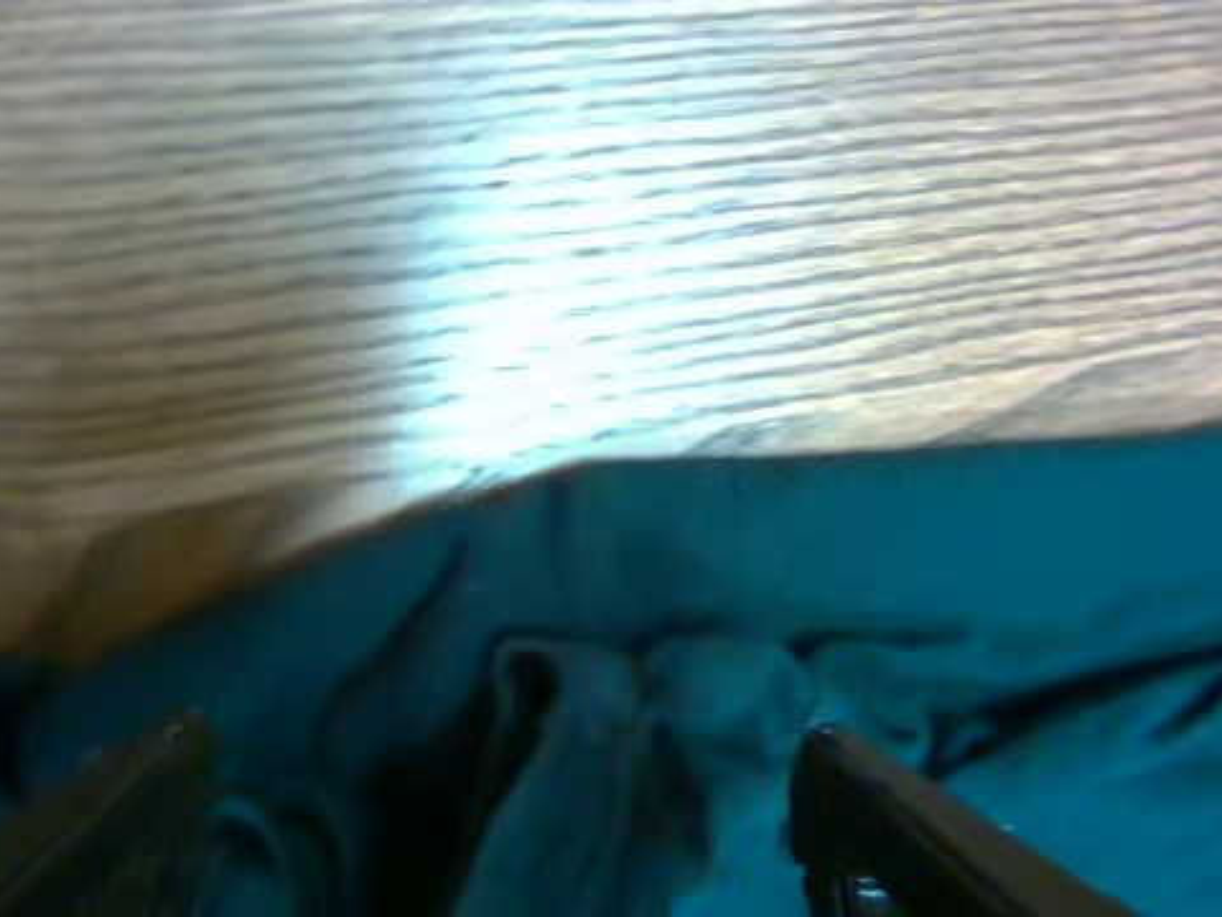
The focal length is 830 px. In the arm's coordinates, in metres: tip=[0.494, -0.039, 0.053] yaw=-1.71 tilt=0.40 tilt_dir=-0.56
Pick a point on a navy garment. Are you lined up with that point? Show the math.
Navy garment: pixel (512, 691)
Going straight down, the gripper lands at: (454, 618)
Error right in the image ≈ 0.011 m
Error up in the image ≈ -0.014 m
Image right, in the arm's axes = (cos(yaw), sin(yaw)) = (cos(-1.71), sin(-1.71)) = (-0.139, -0.990)
Image up, in the arm's axes = (-sin(yaw), cos(yaw)) = (0.990, -0.139)
Move = error right × image right + error up × image up = 0.011 × (-0.139, -0.990) + (-0.014) × (0.990, -0.139) = (-0.015, -0.009) m
Target = tip + move = (0.494, -0.039) + (-0.015, -0.009) = (0.479, -0.048) m
Length of the move = √((-0.015)² + (-0.009)²) = 0.017 m
Lined up (within 0.02 m)? 0.017 < 0.02, so yes
